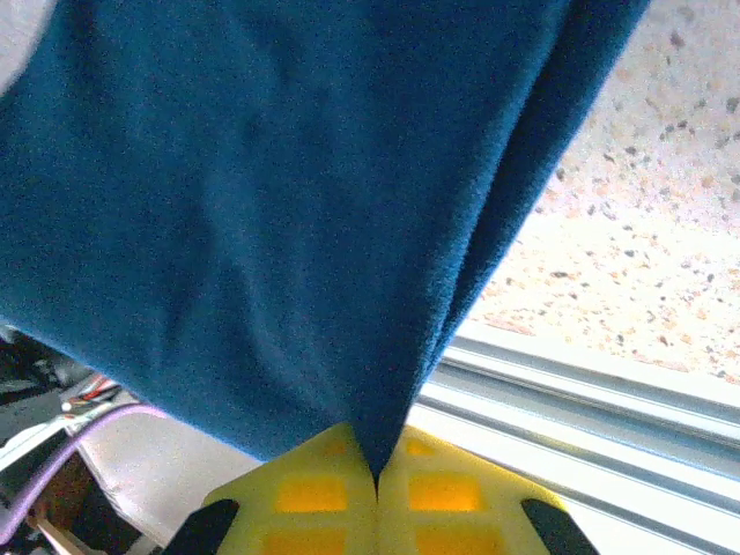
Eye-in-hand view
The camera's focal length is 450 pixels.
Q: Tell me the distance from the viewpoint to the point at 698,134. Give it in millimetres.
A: 125 millimetres from the camera.
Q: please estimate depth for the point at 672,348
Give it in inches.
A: The point at 672,348 sits about 6.2 inches away.
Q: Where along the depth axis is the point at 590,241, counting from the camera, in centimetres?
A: Roughly 15.5 centimetres.
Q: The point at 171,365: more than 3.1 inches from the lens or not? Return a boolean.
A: True
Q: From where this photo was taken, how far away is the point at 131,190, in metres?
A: 0.196 metres, roughly.
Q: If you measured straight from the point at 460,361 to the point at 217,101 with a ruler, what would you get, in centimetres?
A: I get 15.3 centimetres.
